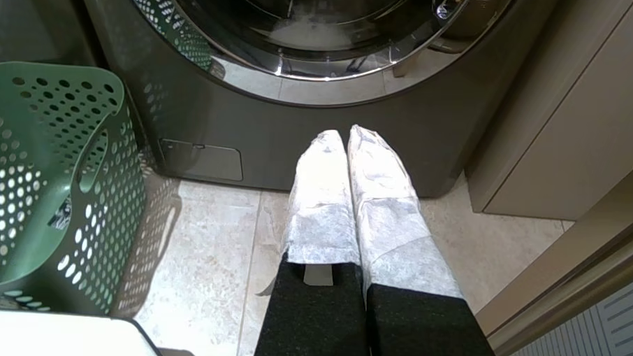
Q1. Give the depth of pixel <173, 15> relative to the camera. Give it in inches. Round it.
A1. 25 inches

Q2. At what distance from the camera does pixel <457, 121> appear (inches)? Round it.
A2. 31 inches

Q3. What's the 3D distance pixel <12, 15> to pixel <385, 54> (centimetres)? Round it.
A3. 57 centimetres

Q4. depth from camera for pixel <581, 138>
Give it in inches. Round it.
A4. 30 inches

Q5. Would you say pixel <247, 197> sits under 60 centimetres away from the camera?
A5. no

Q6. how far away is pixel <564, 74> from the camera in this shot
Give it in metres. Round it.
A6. 0.67 metres

